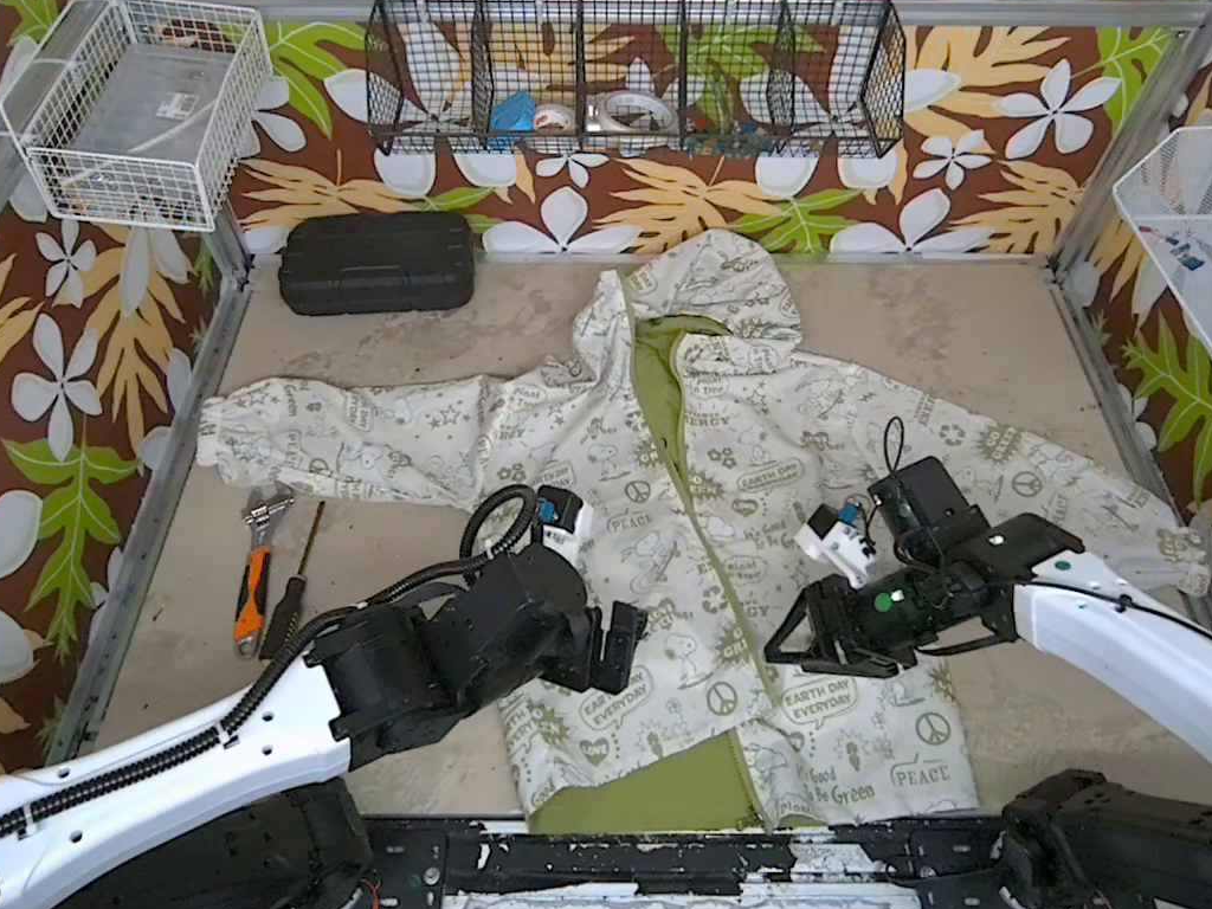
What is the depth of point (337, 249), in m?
1.175
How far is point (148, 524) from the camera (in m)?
1.026
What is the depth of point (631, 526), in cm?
95.6
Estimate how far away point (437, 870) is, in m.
0.756
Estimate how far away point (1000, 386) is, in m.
1.111
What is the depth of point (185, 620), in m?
0.907
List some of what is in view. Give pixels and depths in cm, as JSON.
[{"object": "black wire shelf basket", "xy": [510, 56], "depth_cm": 97.7}, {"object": "larger tape roll", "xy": [655, 113], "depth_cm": 99.5}, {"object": "white wire basket", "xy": [147, 113], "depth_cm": 87.3}, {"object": "black plastic case", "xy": [330, 263], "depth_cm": 116.1}, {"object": "blue object in basket", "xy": [519, 113], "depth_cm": 94.4}]
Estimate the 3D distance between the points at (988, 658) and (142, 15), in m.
1.114
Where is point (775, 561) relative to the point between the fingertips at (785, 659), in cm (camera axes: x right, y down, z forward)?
1.8, -5.6, 13.8
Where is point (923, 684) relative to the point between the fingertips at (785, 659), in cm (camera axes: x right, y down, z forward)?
14.7, 4.5, 5.6
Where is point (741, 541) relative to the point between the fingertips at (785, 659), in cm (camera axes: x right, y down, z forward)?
-1.6, -7.3, 15.8
